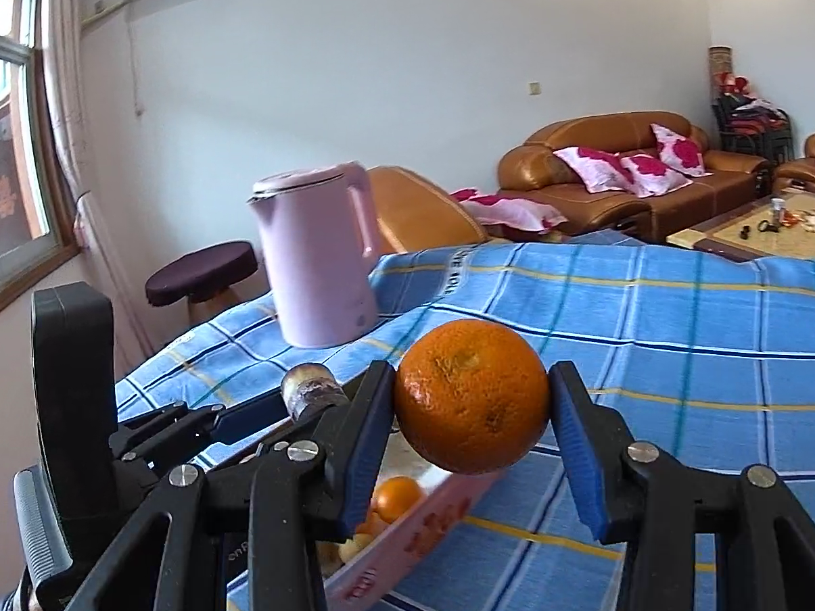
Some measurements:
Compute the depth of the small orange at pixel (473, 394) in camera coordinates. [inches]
4 inches
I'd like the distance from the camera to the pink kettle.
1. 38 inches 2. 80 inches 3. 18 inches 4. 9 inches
3
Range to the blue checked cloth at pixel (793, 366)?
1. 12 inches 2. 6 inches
1
